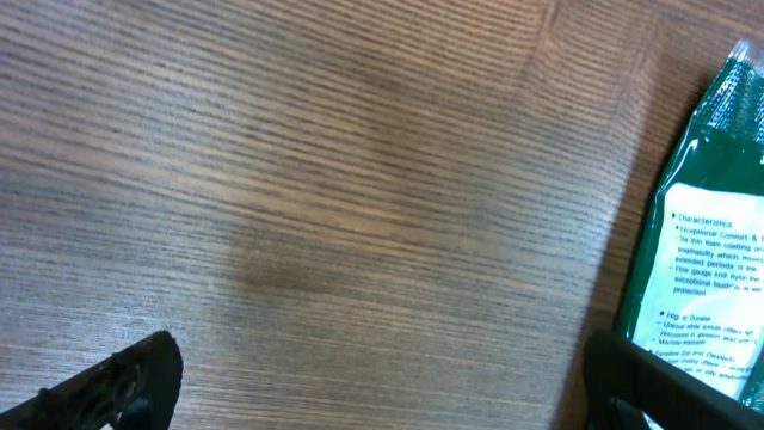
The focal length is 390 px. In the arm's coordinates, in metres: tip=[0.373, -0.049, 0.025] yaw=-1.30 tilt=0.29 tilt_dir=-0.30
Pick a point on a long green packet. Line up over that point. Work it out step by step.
Long green packet: pixel (690, 318)
Going straight down, the gripper lands at: (362, 291)
Offset right in the image ~ 0.120 m
Offset up in the image ~ -0.013 m
Image right, in the arm's axes = (cos(yaw), sin(yaw)) = (cos(-1.30), sin(-1.30)) = (0.267, -0.964)
Image up, in the arm's axes = (-sin(yaw), cos(yaw)) = (0.964, 0.267)
Move = offset right * image right + offset up * image up = 0.120 * (0.267, -0.964) + (-0.013) * (0.964, 0.267) = (0.020, -0.119) m
Target = tip + move = (0.373, -0.049) + (0.020, -0.119) = (0.393, -0.168) m
Distance to move = sqrt(0.020**2 + (-0.119)**2) = 0.121 m
Lined up before moving (within 0.02 m)? 0.121 >= 0.02, so no
